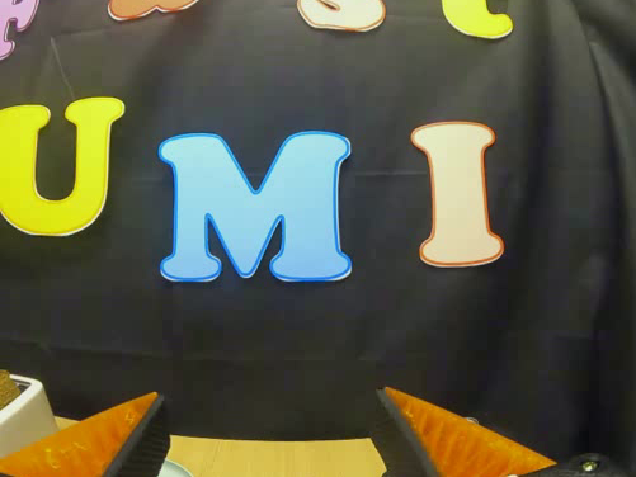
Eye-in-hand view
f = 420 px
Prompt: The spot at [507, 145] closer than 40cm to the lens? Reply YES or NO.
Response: NO

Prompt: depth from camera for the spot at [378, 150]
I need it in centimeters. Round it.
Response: 73cm

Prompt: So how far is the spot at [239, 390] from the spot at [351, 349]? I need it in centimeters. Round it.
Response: 23cm

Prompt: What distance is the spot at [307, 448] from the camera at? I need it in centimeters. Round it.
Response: 64cm

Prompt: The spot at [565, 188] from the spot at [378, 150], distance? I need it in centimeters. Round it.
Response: 41cm

